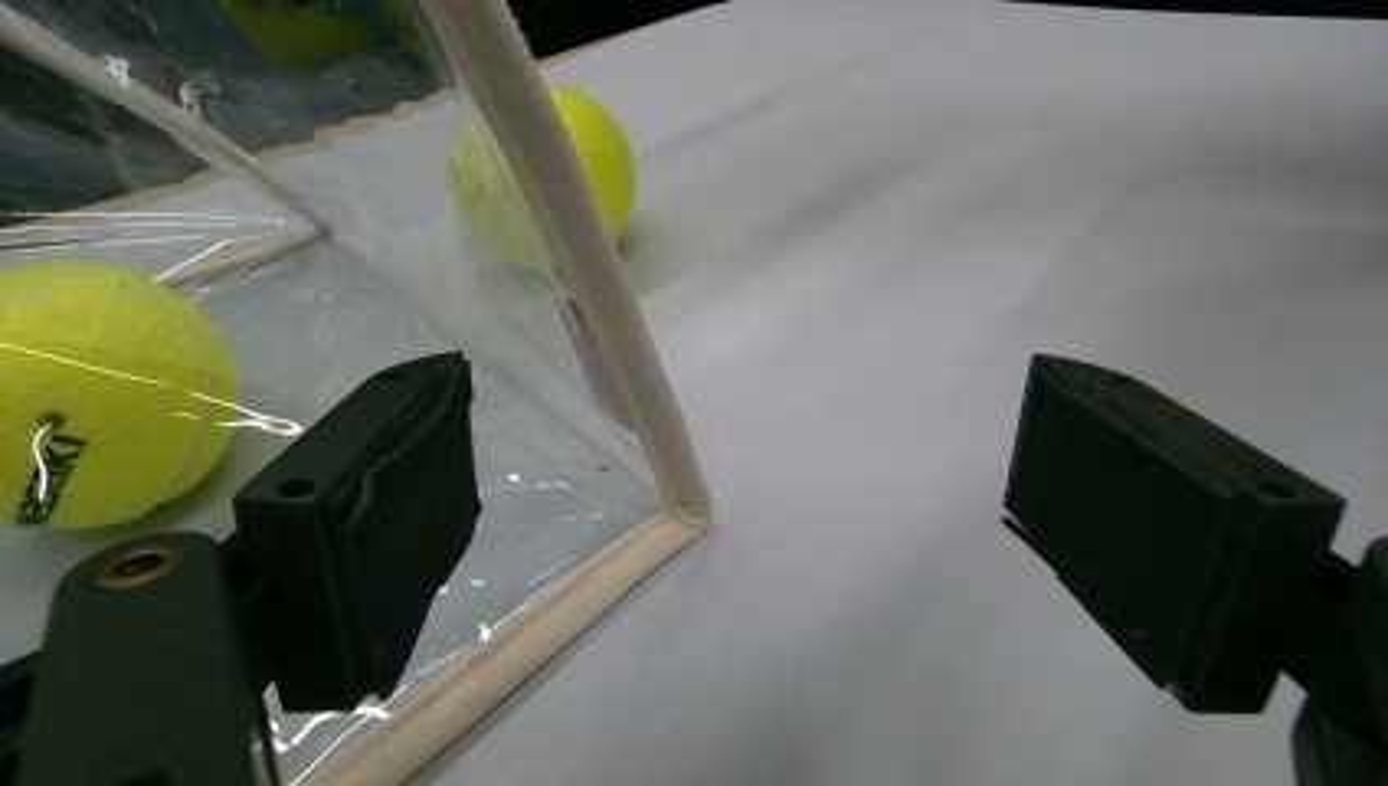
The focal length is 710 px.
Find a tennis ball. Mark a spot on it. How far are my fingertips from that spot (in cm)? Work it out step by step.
Where the fingertips would meet: pixel (757, 406), depth ~ 11.2 cm
Tennis ball: pixel (119, 365), depth ~ 16.2 cm
Forward = object depth - fingertip depth = 16.2 - 11.2 = 5.0 cm
Right of the fingertips ~ -14.2 cm
Down from the fingertips ~ -0.8 cm
Total distance = sqrt(forward**2 + right**2 + down**2) = sqrt(5.0**2 + (-14.2)**2 + (-0.8)**2) = 15.1 cm
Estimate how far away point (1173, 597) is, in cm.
6.5
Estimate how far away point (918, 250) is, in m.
0.274
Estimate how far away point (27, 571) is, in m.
0.179
